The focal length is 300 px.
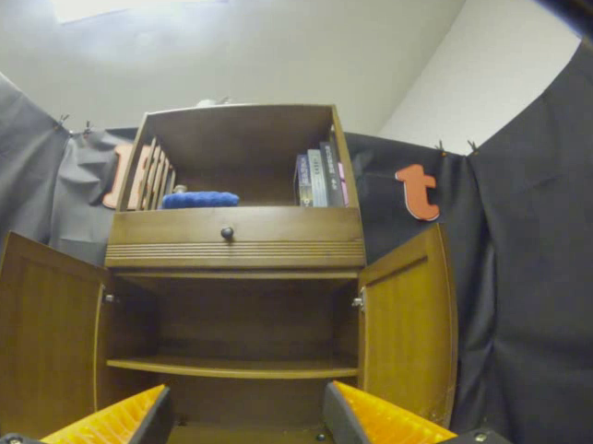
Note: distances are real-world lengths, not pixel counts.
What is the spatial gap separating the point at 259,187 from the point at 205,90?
152.1 centimetres

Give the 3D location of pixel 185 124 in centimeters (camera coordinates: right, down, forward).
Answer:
(-33.9, -37.1, 86.7)

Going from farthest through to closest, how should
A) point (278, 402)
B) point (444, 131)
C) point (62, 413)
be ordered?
1. point (444, 131)
2. point (278, 402)
3. point (62, 413)

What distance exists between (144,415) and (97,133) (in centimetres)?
139.6

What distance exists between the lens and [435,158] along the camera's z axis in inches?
49.79

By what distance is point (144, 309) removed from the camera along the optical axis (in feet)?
2.284

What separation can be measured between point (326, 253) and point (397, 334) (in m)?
0.237

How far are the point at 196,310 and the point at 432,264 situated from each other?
724mm

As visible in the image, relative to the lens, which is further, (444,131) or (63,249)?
(444,131)

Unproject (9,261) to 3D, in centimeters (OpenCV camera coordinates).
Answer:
(-42.1, 4.4, 28.0)

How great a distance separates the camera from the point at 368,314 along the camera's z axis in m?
0.512

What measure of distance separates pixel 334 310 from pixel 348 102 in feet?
7.266

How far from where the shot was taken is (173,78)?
73.12 inches

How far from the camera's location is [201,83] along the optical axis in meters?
1.969

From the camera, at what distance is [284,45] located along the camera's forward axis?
1.814 meters

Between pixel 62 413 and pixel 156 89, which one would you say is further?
pixel 156 89

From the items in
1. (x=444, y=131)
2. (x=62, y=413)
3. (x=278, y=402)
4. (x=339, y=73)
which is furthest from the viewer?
(x=339, y=73)

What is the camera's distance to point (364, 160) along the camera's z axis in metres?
1.200

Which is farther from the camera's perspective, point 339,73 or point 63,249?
point 339,73

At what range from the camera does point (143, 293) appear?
70.6cm

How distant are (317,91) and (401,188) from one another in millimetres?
1570

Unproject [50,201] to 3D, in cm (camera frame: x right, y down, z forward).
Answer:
(-86.6, -12.9, 79.1)

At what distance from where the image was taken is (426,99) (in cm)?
197.7
